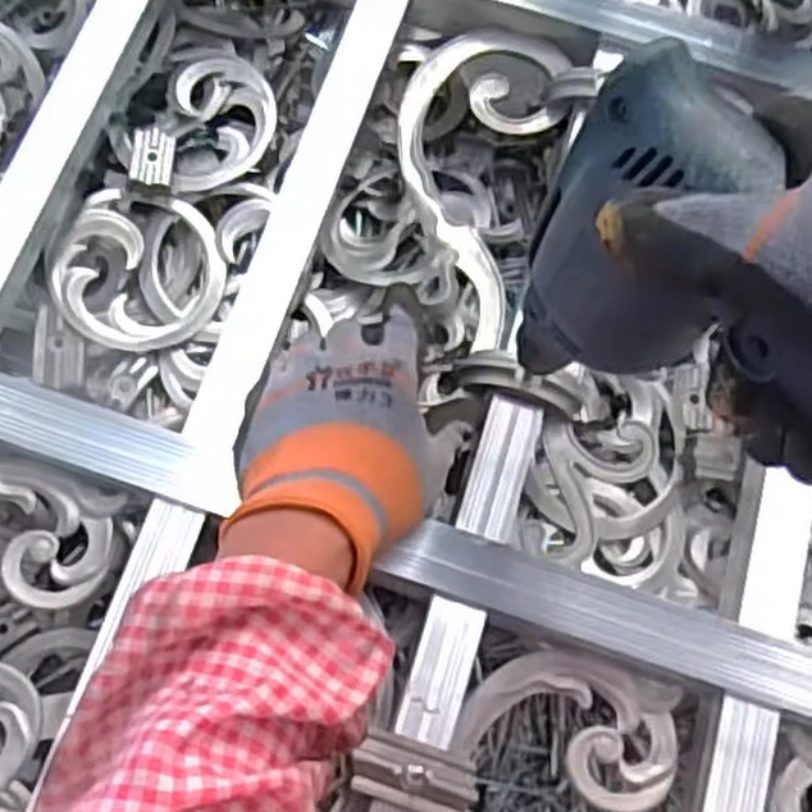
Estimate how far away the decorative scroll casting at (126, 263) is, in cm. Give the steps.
Edges: (46, 275), (227, 275)
True size ≈ 10.3 cm
Size in the image = 227 - 46 = 181 px
Focal length ≈ 980 px
Depth = focal length × true size / size in the image = 980 × 10.3 / 181 = 55.8 cm
